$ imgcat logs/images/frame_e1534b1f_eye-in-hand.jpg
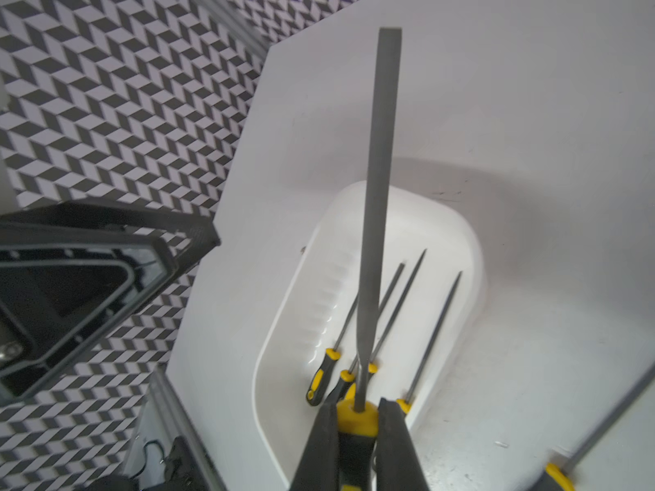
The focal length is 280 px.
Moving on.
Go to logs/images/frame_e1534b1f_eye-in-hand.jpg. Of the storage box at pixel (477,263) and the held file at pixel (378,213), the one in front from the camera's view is the held file.
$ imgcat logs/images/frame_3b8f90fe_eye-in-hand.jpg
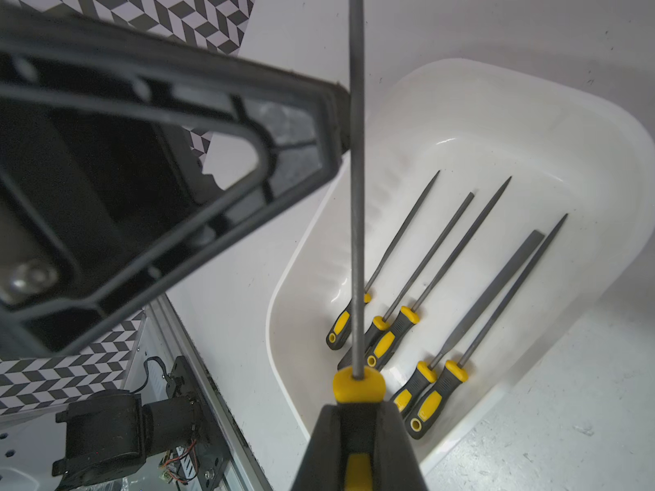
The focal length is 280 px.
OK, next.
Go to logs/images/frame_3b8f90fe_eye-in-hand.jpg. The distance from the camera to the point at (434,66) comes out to 0.174 metres.
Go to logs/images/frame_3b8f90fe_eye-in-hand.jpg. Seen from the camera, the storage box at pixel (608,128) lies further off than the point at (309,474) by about 0.062 metres.
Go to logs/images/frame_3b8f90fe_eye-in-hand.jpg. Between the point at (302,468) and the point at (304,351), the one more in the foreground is the point at (302,468).
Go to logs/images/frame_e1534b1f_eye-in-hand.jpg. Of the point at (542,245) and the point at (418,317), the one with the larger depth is the point at (418,317).
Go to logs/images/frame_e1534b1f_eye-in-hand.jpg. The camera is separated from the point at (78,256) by 0.109 metres.
